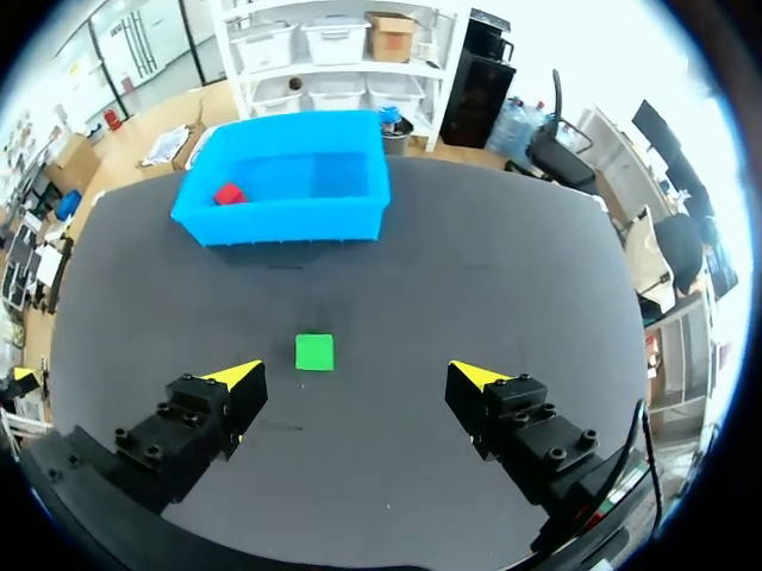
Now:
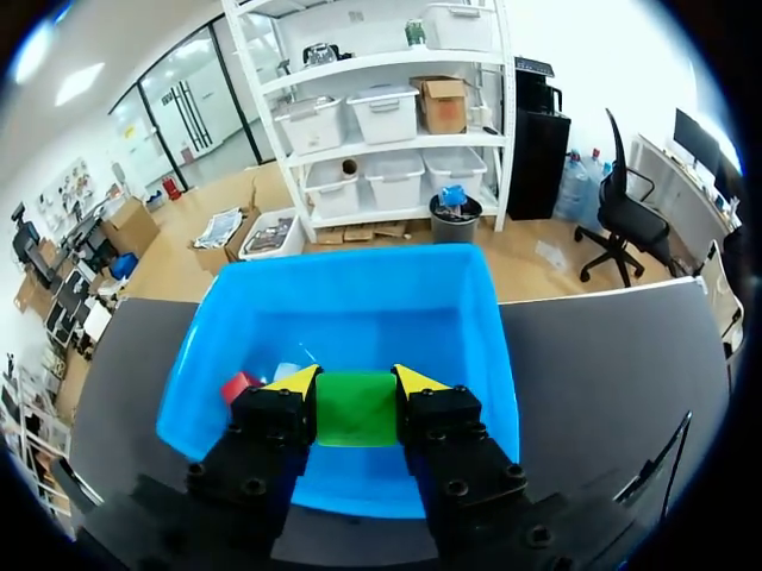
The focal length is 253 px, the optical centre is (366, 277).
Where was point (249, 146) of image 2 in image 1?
[194, 69]
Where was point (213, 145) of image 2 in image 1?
[157, 71]
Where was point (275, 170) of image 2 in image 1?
[222, 89]
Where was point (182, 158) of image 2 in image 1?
[123, 88]
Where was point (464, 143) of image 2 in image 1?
[405, 71]
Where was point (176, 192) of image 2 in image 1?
[117, 122]
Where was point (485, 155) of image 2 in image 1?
[426, 85]
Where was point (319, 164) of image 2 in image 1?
[267, 81]
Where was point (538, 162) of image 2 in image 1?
[476, 98]
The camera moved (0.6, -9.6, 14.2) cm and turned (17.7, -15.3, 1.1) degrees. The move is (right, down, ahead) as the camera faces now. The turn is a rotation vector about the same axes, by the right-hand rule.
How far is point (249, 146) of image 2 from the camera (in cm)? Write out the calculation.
In image 1: (194, 69)
Lens distortion: too large to triangulate
Depth ≈ 280.3 cm
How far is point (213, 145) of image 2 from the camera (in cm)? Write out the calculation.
In image 1: (157, 71)
Lens distortion: too large to triangulate
Depth ≈ 273.9 cm
